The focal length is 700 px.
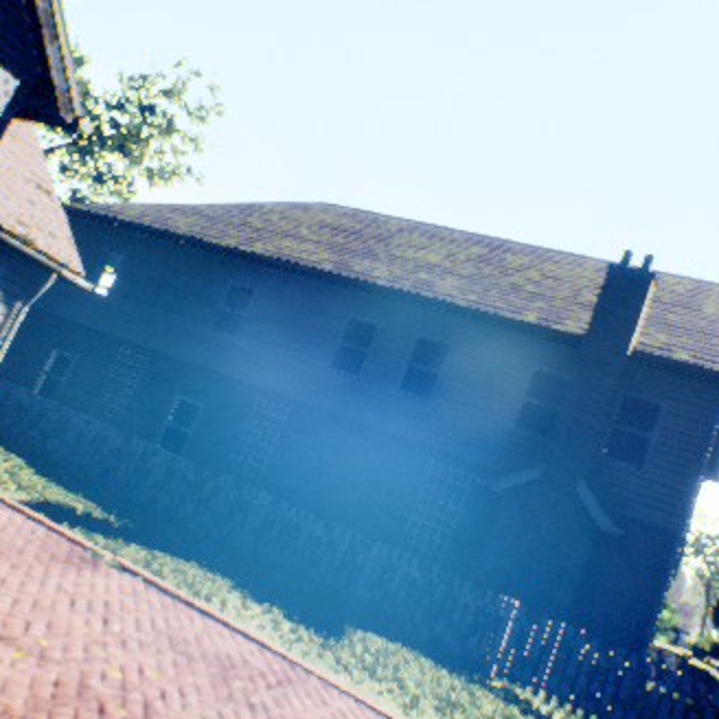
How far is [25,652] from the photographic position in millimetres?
5498

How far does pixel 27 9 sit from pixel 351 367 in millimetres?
10499

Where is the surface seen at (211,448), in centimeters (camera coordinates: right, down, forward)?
(-379, 233, 1857)

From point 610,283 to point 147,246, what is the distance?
1376cm

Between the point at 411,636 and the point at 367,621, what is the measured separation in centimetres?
103

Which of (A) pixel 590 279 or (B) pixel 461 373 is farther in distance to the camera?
(A) pixel 590 279

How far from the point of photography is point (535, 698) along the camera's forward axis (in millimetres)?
11644

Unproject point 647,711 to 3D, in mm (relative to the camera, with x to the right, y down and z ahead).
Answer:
(4439, 5382, 10434)

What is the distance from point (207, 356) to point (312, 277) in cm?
366

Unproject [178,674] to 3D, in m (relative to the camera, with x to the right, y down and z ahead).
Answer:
(-1.58, 2.81, 6.34)

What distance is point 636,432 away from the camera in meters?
14.7

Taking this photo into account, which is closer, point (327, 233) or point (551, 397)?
point (551, 397)

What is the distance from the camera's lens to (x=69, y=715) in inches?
188

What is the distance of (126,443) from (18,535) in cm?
704

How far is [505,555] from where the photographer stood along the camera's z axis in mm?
14291

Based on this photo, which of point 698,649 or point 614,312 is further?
point 698,649

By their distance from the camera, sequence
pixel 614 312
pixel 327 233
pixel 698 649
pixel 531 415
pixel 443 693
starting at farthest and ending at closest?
pixel 698 649 > pixel 327 233 > pixel 531 415 > pixel 614 312 > pixel 443 693

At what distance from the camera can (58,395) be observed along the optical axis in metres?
21.2

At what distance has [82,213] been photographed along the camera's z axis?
22815mm

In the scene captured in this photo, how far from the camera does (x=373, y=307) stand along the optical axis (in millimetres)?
18125

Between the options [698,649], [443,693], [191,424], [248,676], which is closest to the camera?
[248,676]

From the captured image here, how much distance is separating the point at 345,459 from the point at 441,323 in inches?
161

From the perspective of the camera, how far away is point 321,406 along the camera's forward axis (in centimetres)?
1775
